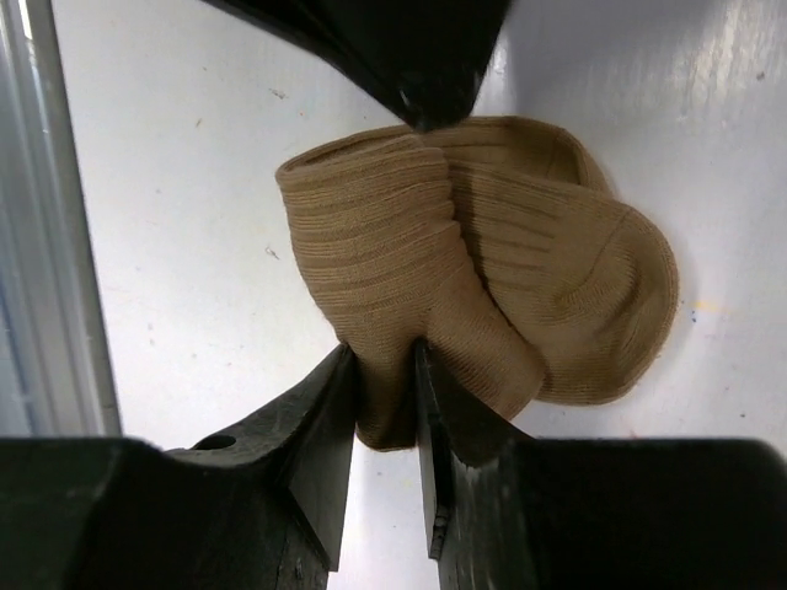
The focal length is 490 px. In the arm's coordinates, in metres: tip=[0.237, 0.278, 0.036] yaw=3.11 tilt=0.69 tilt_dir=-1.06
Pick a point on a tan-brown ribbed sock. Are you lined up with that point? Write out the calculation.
Tan-brown ribbed sock: at (381, 252)
Spot straight below the gripper: (386, 352)
Error right in the picture ≈ 0.006 m
Error up in the picture ≈ 0.034 m
Picture right, in the arm's axes = (cos(yaw), sin(yaw)) = (cos(3.11), sin(3.11)) = (-1.000, 0.032)
Picture up, in the arm's axes = (-sin(yaw), cos(yaw)) = (-0.032, -1.000)
Move = error right × picture right + error up × picture up = 0.006 × (-1.000, 0.032) + 0.034 × (-0.032, -1.000) = (-0.007, -0.034) m
Target = tip + move = (0.237, 0.278) + (-0.007, -0.034) = (0.230, 0.244) m
Distance to move = √((-0.007)² + (-0.034)²) = 0.035 m
Lined up (within 0.02 m)? 0.035 ≥ 0.02, so no
